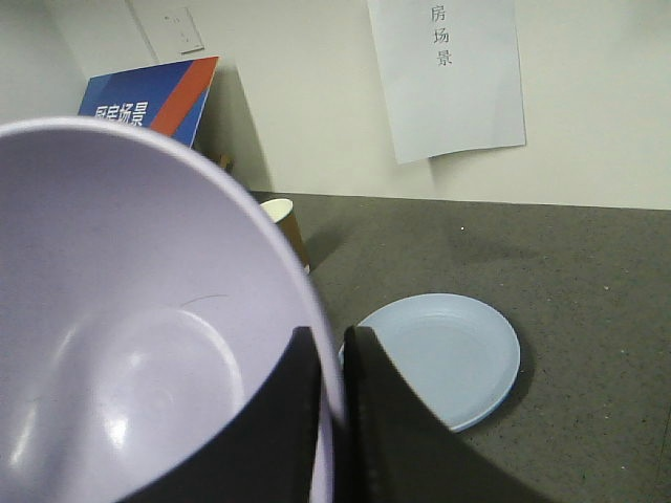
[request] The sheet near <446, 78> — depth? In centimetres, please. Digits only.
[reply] 80.4
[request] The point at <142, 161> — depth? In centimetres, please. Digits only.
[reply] 13.6
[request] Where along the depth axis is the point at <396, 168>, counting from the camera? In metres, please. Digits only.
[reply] 1.009
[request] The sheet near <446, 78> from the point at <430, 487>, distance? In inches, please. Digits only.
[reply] 31.7
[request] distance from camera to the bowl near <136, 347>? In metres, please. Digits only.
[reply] 0.172
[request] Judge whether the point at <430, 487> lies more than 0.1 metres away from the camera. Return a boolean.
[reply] false
